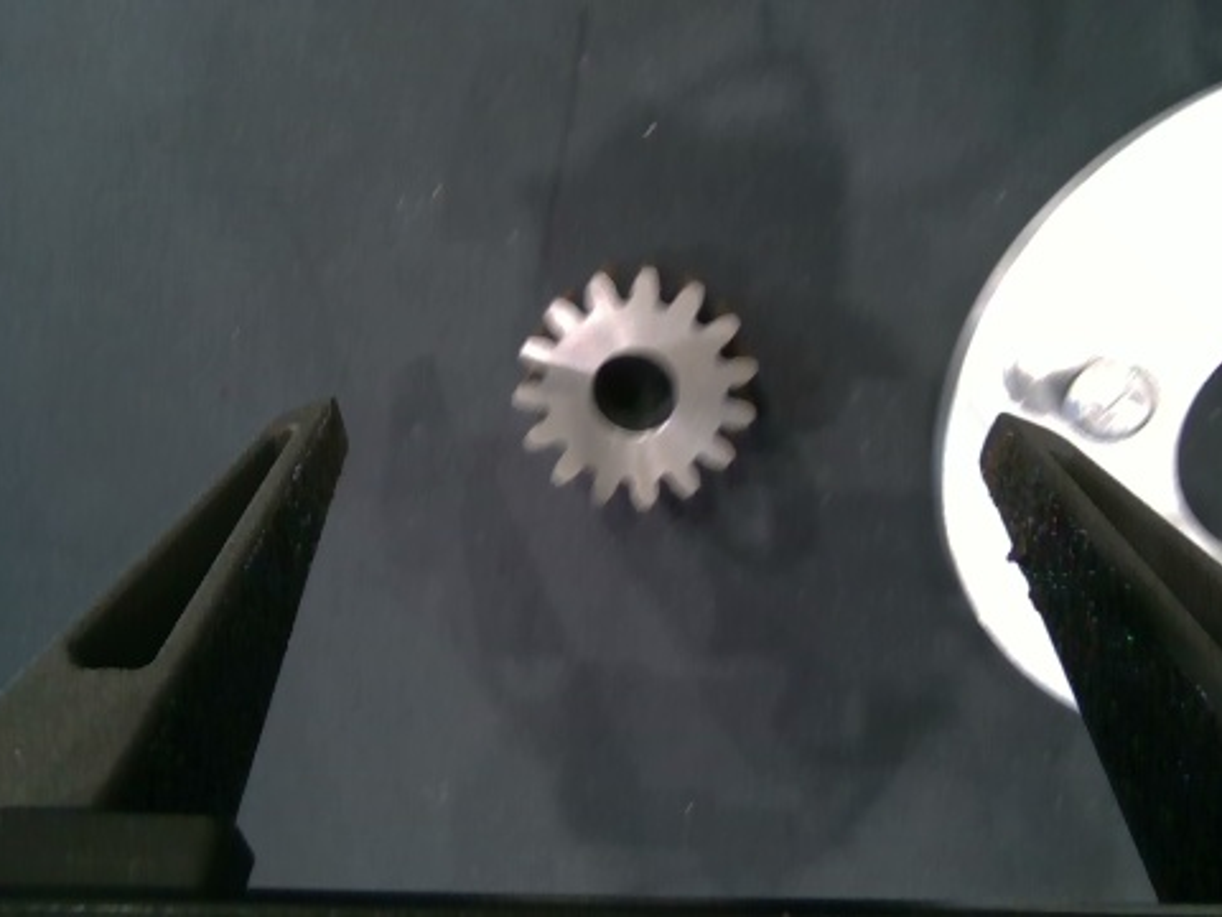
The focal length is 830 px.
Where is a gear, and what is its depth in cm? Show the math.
Pixel: (642, 416)
Edges: (559, 298), (697, 461)
Size in pixels = sqrt((697 - 559)^2 + (461 - 298)^2) = 214 px
Real size: about 3.7 cm
Distance = focal length * real size / size in pixels = 830 * 3.7 / 214 = 14.4 cm
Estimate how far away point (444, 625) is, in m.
0.188
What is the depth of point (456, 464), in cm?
17.6
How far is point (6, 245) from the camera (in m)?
0.168
